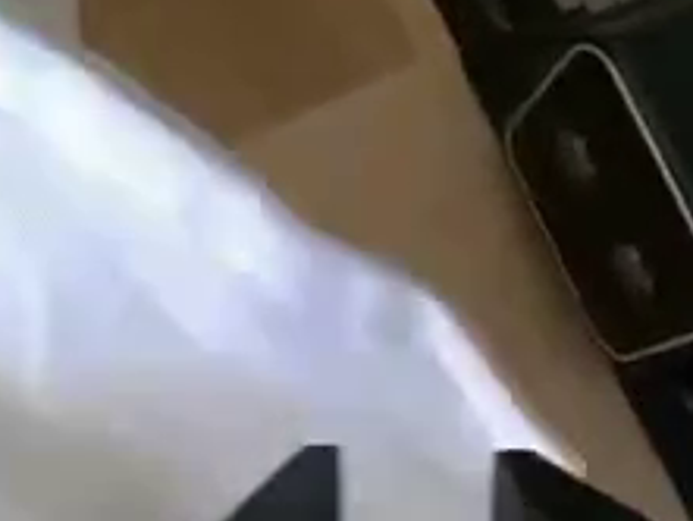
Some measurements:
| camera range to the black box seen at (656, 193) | 13 cm |
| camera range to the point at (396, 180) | 15 cm |
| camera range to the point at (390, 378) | 15 cm |
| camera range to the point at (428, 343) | 15 cm |
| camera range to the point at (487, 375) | 15 cm |
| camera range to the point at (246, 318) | 15 cm |
